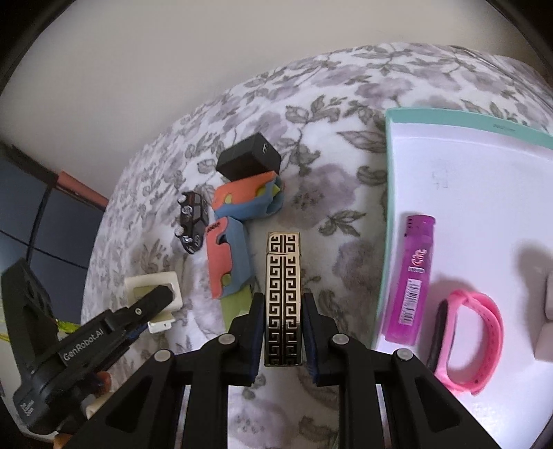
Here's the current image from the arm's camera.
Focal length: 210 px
Prompt: Camera distance of point (293,273)?
Response: 120 millimeters

Prompt: Which is the more faraway one, point (291,337) or point (107,179)?
Response: Point (107,179)

Prompt: Tell me: point (209,272) or point (133,177), which is nearer the camera?
Response: Point (209,272)

Prompt: Given point (183,329) and point (150,87), return the one farther from the camera.
Response: Point (150,87)

Prompt: Measure the straight-line distance from point (183,329) to point (209,272).
Response: 83 millimeters

